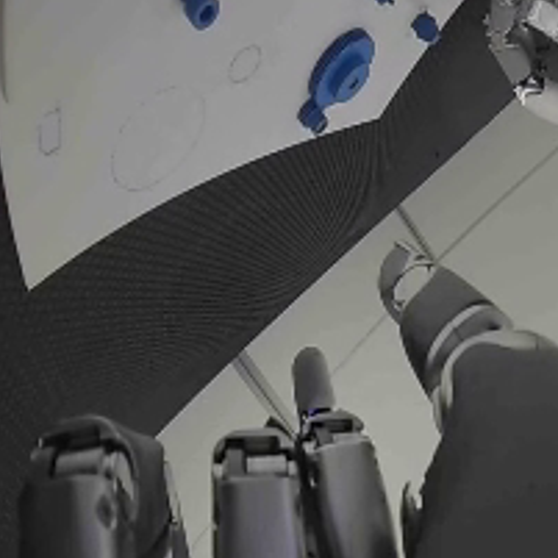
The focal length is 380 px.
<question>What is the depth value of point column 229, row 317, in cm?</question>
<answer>66.5</answer>
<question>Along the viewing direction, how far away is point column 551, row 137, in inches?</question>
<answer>48.6</answer>
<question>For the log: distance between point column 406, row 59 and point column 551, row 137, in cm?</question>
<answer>128.1</answer>
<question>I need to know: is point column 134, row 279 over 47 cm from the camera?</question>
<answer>No</answer>
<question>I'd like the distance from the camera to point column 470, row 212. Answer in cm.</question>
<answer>152.9</answer>
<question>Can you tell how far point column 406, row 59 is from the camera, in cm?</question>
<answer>38.4</answer>
